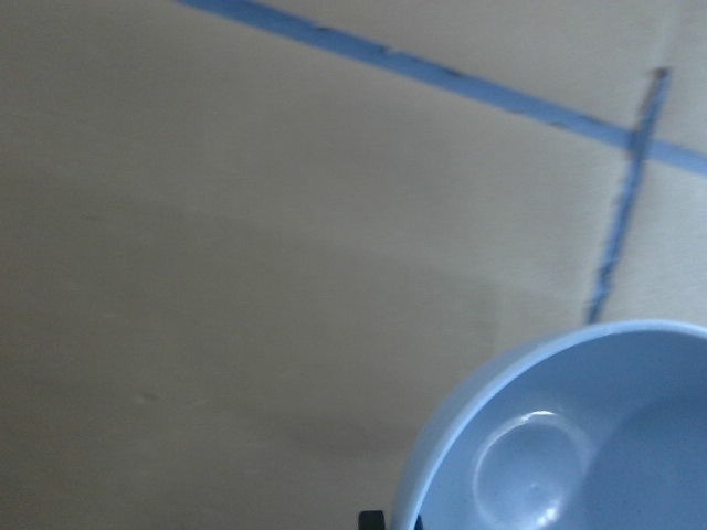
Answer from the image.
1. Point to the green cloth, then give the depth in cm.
not in this picture
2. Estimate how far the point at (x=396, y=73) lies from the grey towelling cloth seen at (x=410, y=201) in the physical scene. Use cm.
not found
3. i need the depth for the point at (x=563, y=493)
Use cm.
20.0 cm
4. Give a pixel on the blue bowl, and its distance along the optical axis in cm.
(x=574, y=441), 19.9 cm
